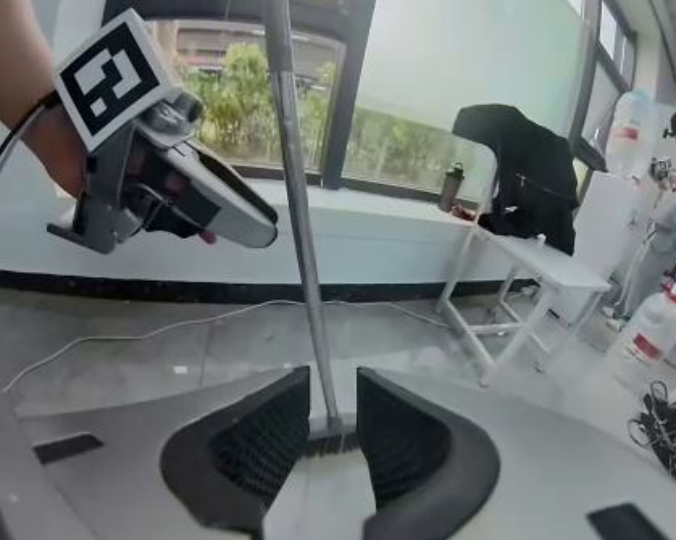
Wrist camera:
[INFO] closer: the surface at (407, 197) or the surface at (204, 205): surface at (204, 205)
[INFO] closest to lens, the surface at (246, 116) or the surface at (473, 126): surface at (473, 126)
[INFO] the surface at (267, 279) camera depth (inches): 32
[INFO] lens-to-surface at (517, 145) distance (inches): 26
